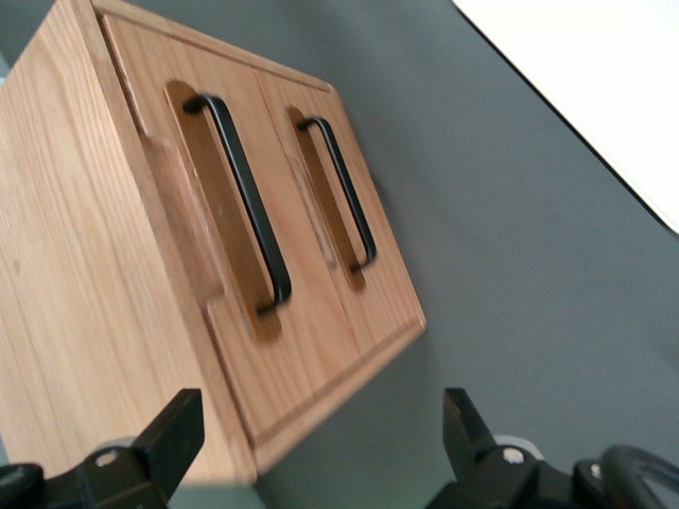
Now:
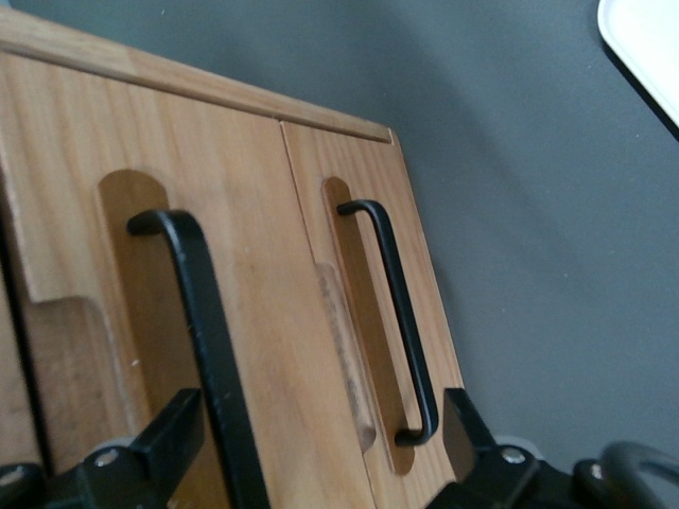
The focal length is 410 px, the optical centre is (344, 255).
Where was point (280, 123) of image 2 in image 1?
[254, 70]
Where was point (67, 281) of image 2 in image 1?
[158, 129]
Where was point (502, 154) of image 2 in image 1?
[408, 91]
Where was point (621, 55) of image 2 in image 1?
[469, 15]
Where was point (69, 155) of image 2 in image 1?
[149, 70]
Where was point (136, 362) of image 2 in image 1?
[196, 174]
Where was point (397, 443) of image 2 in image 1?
[352, 272]
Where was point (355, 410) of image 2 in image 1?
[322, 245]
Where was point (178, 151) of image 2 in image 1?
[199, 76]
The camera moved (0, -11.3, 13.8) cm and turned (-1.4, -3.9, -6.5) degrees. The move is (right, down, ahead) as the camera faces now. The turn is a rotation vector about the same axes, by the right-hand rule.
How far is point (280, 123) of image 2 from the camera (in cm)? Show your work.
In image 1: (254, 70)
Lens distortion: small
With the camera's turn undone = (254, 70) rotated by (1.4, 3.9, 6.5) degrees = (304, 52)
Shift in y = 52 - 123 = -71 px
Pixels from centre = 52 - 255 = -203 px
Depth = (focal length * move down - pixels from centre * move ahead) / shift = (410 * (-11.3) - (-203) * 13.8) / (-71) = (-4633 - (-2801.4)) / (-71) = -1831.6 / (-71) = 25.8 cm
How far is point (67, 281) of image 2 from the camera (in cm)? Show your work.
In image 1: (158, 129)
Lens distortion: small
With the camera's turn undone = (158, 129) rotated by (1.4, 3.9, 6.5) degrees = (205, 103)
Shift in y = 103 - 281 = -178 px
Pixels from centre = 103 - 255 = -152 px
Depth = (focal length * move down - pixels from centre * move ahead) / shift = (410 * (-11.3) - (-152) * 13.8) / (-178) = (-4633 - (-2097.6)) / (-178) = -2535.4 / (-178) = 14.2 cm
